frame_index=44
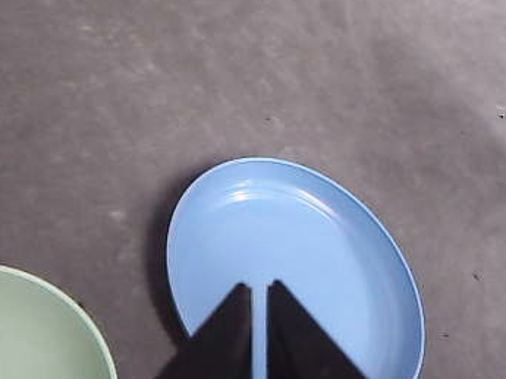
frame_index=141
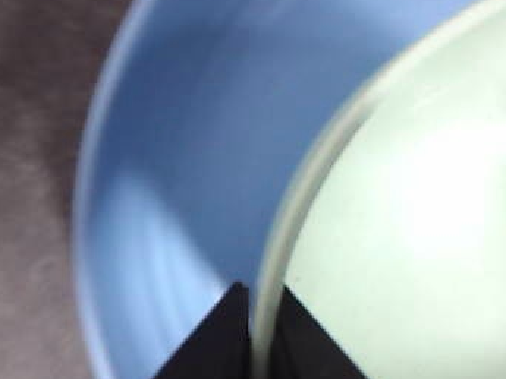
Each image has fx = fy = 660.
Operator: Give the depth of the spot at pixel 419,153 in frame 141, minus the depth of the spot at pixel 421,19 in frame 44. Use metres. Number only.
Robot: -0.649
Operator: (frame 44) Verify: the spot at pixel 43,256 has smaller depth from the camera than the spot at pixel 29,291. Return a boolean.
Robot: false
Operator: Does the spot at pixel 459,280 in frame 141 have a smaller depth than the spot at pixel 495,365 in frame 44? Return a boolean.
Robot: true
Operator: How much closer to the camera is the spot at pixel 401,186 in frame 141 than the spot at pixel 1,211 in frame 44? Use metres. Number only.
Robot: 0.245
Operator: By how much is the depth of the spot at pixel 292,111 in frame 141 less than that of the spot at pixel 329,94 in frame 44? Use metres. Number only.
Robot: 0.463
